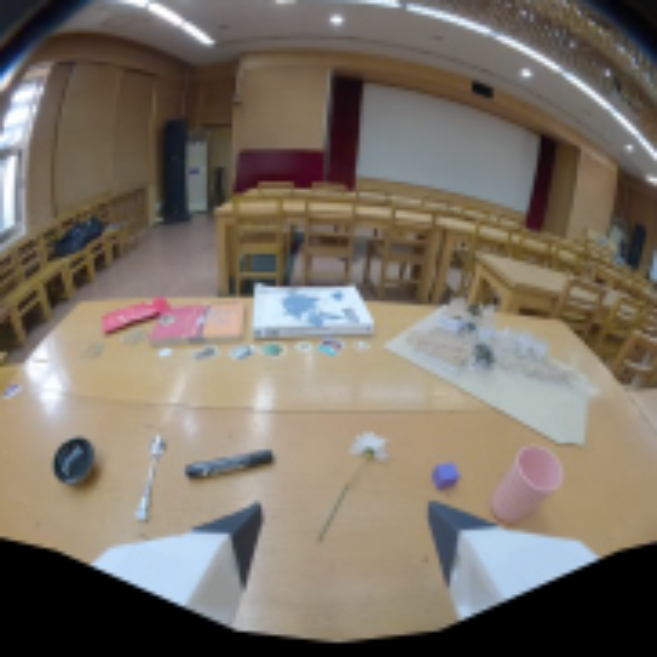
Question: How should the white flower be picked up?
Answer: Gently, by its thin stem

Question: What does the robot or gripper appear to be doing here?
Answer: It seems to be getting ready to pick up one of the small objects laid out on the table.

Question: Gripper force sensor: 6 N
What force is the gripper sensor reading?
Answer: 6 N

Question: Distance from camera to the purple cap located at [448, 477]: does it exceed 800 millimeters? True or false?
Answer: false

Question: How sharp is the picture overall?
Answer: Rather soft and blurry

